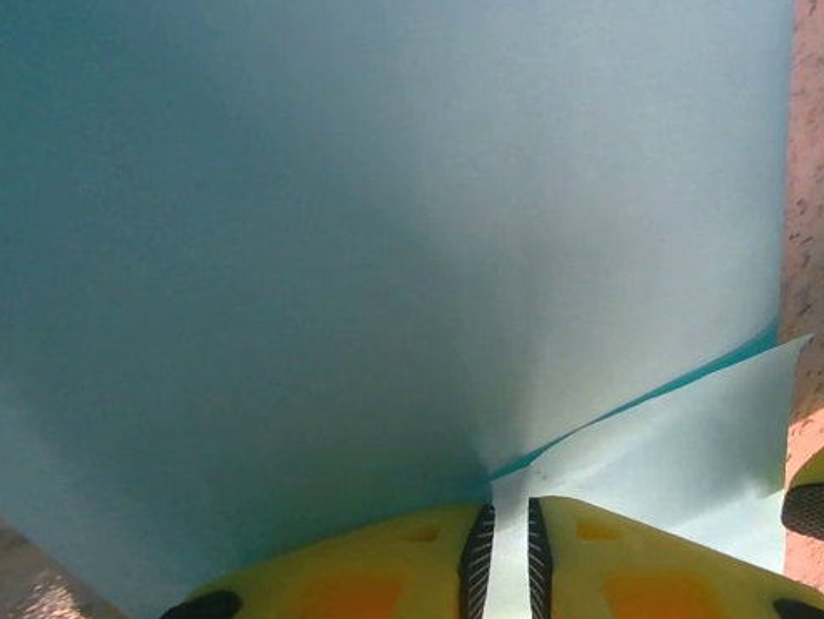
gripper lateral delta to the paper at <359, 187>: Left: 14 mm
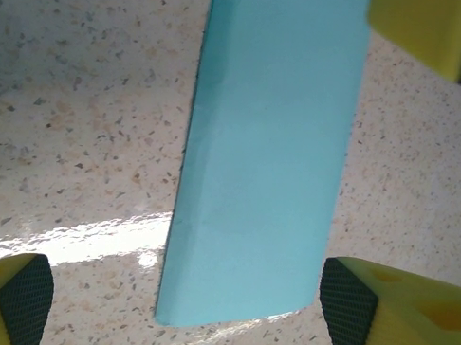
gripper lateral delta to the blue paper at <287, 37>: Right: 45 mm
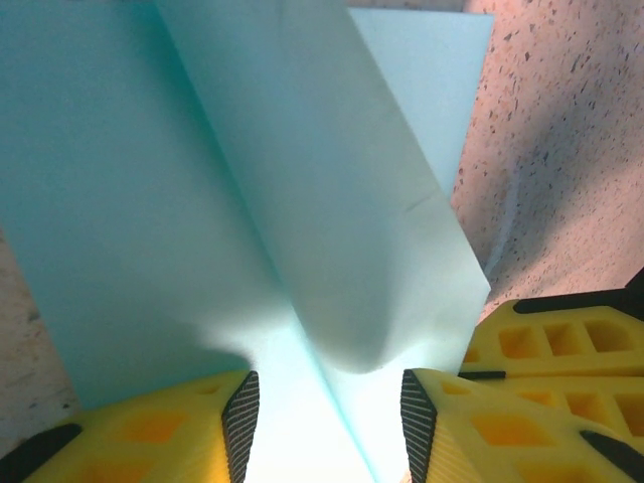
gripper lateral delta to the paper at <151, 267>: Left: 30 mm
